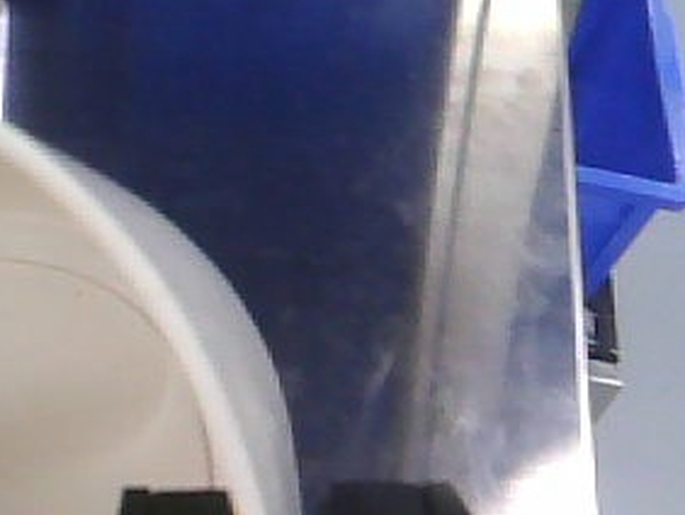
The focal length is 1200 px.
If you measured straight from the surface at column 234, row 222 to the surface at column 453, row 309 with a ruler, what would you get?
(A) 4 centimeters (B) 8 centimeters
=> (B) 8 centimeters
Quick one: depth of the surface at column 453, row 309?
(A) 61 centimeters (B) 98 centimeters (C) 38 centimeters (D) 24 centimeters
=> (C) 38 centimeters
Which of the surface at column 385, row 81 and the surface at column 545, row 453 is at the greater distance from the camera?
(A) the surface at column 545, row 453 (B) the surface at column 385, row 81
=> (B) the surface at column 385, row 81
what is distance of the surface at column 159, row 183 to the camera
(A) 40 centimeters (B) 19 centimeters (C) 182 centimeters (D) 85 centimeters
=> (A) 40 centimeters
For the surface at column 474, row 13 and the surface at column 234, row 222, how much farther from the camera is the first?
(A) 8 centimeters (B) 4 centimeters
=> (A) 8 centimeters
From the camera, how far is the surface at column 231, row 477?
(A) 1 centimeter (B) 2 centimeters (C) 10 centimeters (D) 5 centimeters
=> (C) 10 centimeters
